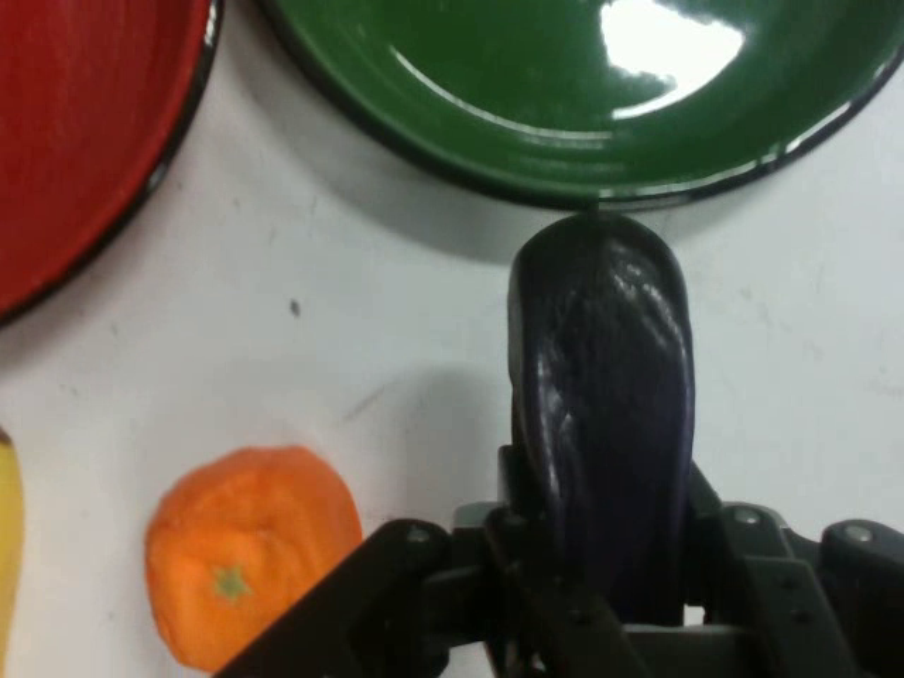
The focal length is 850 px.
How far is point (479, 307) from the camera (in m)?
0.271
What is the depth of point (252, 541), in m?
0.214
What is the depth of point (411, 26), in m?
0.271
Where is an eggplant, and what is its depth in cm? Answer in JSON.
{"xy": [601, 408], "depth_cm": 15.4}
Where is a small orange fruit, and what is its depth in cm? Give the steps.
Position in the image: (252, 551)
Endpoints: (154, 616), (325, 462)
Size in pixels = √((325 - 154)² + (616 - 462)²) = 230 px
Real size ≈ 6.0 cm
Depth = focal length · real size / size in pixels = 850 · 6.0 / 230 = 22.2 cm
